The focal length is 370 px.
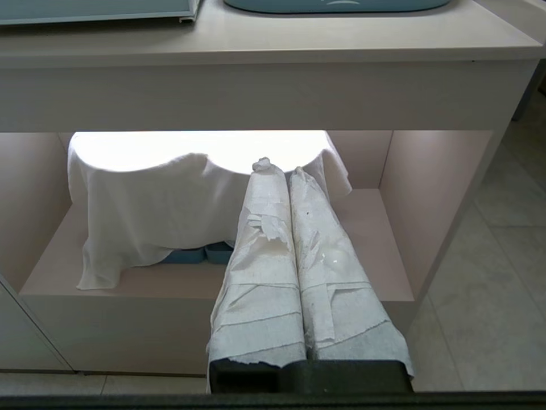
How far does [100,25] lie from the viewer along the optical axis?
1.547ft

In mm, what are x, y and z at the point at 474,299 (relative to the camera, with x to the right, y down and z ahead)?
(651, 306, 1226)

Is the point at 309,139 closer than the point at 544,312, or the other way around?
the point at 309,139

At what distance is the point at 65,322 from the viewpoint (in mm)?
823

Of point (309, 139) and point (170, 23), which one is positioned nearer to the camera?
point (170, 23)

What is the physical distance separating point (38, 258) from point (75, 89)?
54.8cm

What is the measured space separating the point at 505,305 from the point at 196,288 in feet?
3.352

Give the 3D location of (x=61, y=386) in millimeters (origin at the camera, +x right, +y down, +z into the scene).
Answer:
(-589, 504, 991)

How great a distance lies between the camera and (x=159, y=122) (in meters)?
0.474

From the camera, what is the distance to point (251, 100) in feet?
1.491

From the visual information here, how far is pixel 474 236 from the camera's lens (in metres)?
1.409

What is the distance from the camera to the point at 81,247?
84.5cm

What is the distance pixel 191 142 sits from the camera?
0.692 m

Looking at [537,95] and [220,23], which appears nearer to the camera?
[220,23]

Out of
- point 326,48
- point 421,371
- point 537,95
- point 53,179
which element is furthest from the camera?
point 537,95

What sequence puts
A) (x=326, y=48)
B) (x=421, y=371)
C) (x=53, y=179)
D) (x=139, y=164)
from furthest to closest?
(x=421, y=371)
(x=53, y=179)
(x=139, y=164)
(x=326, y=48)

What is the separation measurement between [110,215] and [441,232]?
0.610 metres

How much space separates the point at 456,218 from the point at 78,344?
893mm

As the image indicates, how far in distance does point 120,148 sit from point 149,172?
8.8cm

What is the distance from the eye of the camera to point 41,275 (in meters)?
0.785

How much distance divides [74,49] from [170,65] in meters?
0.114

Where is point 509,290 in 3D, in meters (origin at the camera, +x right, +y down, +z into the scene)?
(0.784, 0.284, 1.257)

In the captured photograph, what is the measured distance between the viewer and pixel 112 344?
0.890 metres
